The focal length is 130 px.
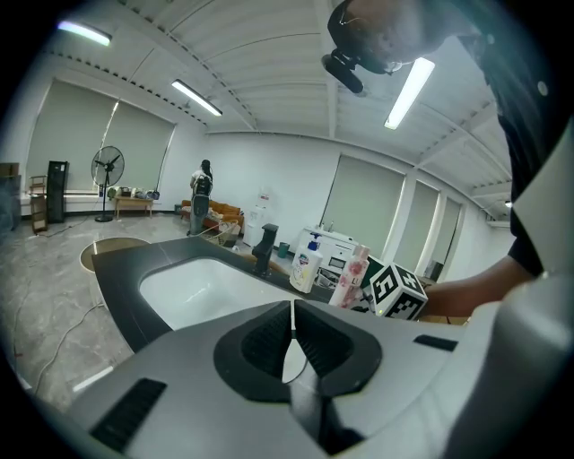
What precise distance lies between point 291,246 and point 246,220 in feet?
4.197

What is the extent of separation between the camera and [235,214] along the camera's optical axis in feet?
9.882

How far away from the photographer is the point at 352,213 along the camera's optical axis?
2680 millimetres

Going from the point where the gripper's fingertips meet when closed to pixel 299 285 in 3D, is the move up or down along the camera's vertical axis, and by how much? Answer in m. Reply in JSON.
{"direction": "down", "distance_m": 0.125}

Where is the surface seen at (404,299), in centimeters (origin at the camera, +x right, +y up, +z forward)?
(16.2, -9.7, 14.5)

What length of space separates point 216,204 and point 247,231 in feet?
3.820

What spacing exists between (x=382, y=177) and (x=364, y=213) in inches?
34.56

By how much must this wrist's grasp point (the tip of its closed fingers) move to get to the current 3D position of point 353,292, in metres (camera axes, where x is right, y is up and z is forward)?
(0.160, -0.106, 0.206)

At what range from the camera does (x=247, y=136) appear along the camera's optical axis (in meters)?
2.953

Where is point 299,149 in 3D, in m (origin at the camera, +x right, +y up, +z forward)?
(0.217, 1.818, 2.710)

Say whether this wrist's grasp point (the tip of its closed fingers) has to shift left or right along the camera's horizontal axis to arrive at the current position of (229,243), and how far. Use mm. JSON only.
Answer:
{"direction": "left", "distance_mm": 1140}

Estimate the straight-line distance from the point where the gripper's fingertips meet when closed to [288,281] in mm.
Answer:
390

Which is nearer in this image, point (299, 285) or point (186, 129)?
point (299, 285)

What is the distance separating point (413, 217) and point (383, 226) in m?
0.725

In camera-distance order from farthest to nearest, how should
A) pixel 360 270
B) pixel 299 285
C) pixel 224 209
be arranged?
pixel 224 209 > pixel 299 285 > pixel 360 270

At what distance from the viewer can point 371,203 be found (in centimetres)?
255.6

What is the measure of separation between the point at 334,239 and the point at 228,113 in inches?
142.90

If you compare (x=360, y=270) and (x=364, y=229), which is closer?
(x=360, y=270)

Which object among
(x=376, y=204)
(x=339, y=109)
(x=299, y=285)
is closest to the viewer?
(x=299, y=285)

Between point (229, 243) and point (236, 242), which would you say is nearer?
point (229, 243)

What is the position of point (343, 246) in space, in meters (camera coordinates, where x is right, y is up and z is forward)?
(0.925, -0.250, 2.231)

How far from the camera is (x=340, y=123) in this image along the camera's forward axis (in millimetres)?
2016

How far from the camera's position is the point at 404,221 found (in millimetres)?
2319

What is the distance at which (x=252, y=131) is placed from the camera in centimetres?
274.7

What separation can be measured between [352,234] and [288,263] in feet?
4.875

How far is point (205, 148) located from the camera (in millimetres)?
3329

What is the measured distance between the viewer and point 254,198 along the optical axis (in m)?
3.082
